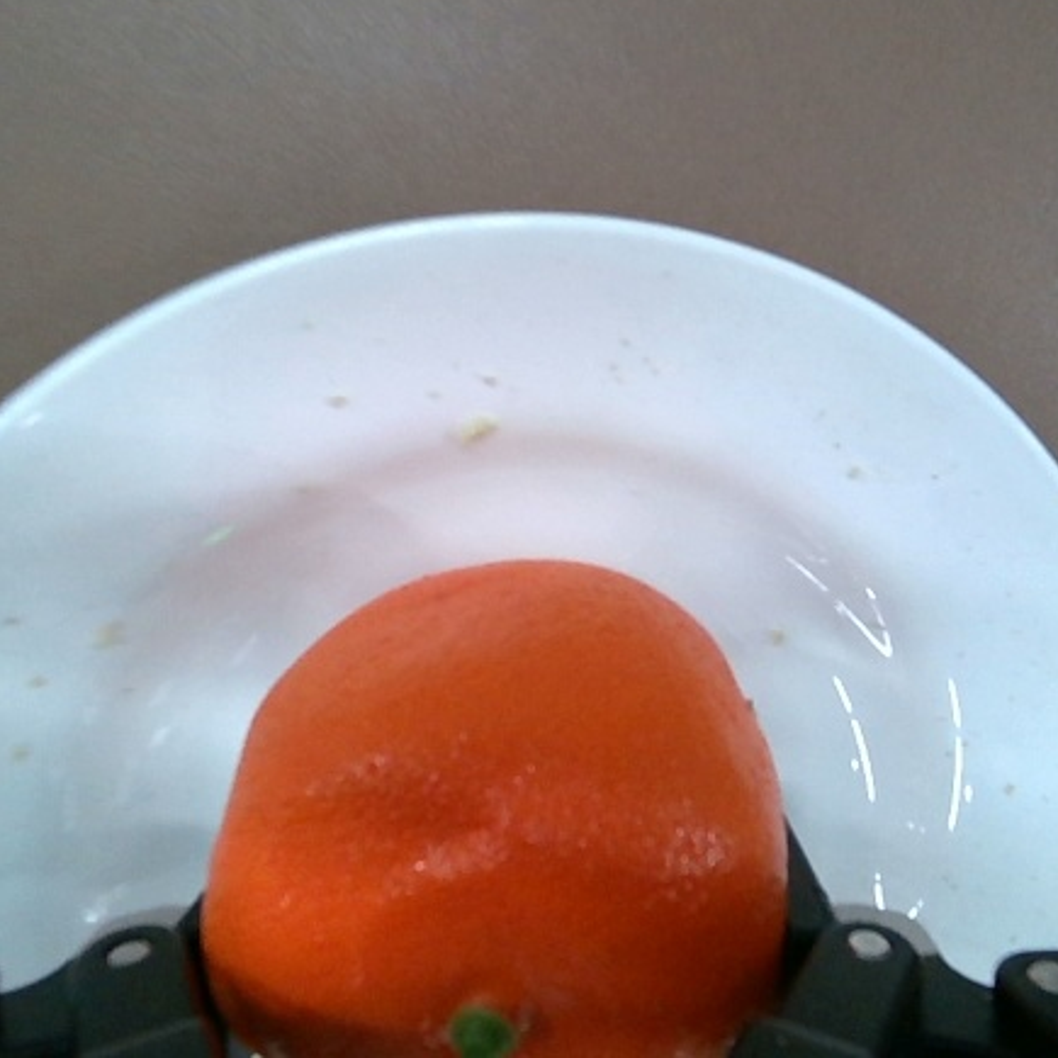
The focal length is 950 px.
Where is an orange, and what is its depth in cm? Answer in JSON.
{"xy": [507, 803], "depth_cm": 10.1}
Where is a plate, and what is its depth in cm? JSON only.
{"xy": [604, 375], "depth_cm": 14.9}
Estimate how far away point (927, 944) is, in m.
0.114
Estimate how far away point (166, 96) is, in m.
0.152
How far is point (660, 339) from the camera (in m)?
0.144
